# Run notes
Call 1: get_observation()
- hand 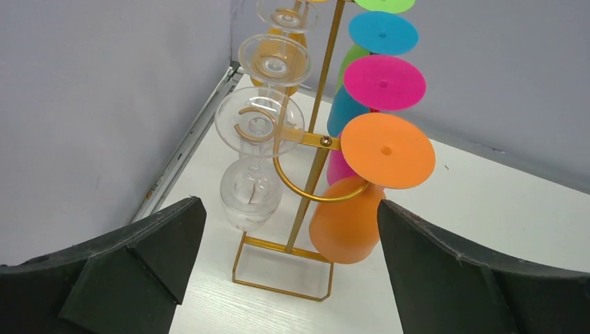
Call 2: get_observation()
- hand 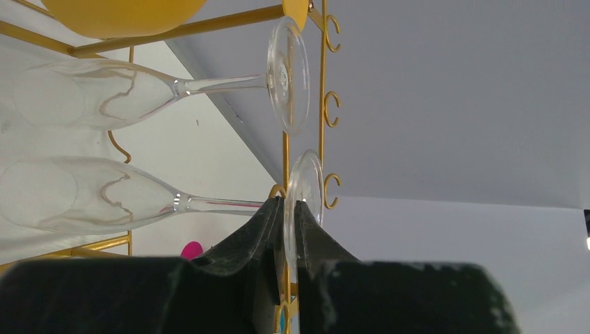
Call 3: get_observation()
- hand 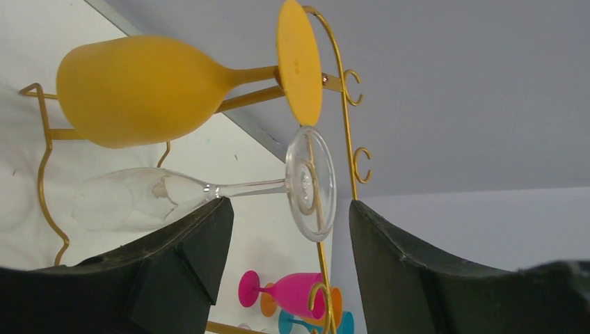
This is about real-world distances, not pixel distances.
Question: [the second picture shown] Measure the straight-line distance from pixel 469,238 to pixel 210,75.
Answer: About 0.889 m.

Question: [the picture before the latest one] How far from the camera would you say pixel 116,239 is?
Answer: About 0.401 m.

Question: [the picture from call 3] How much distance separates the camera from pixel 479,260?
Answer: About 0.903 m.

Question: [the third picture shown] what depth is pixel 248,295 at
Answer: About 0.640 m.

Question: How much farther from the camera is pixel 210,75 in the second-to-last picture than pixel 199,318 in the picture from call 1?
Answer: 0.187 m.

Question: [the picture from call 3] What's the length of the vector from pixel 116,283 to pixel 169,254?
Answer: About 0.024 m.

